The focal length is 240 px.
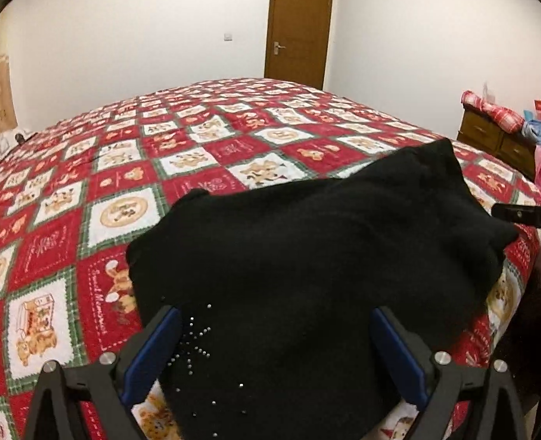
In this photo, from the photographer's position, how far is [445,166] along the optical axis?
16.5cm

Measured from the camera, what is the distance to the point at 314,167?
284mm

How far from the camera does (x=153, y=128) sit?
1.525 ft

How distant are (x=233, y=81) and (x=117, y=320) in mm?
1451

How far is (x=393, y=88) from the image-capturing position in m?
1.92

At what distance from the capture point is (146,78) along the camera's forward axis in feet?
5.53

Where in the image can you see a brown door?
[298, 30]

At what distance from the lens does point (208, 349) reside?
97mm

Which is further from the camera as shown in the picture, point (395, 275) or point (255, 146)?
point (255, 146)

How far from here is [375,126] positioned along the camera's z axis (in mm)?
500

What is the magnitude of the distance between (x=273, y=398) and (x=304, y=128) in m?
0.42

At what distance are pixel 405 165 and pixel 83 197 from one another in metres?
0.34

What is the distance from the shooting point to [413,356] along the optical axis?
0.208ft

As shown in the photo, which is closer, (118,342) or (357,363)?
(357,363)

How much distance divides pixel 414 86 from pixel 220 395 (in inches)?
99.67

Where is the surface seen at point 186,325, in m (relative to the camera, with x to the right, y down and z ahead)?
(-0.043, 0.052, 0.106)

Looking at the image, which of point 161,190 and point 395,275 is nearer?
point 395,275

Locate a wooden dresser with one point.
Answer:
(491,139)

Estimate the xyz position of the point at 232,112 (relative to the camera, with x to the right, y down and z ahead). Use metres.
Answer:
(-0.091, -0.258, 0.523)
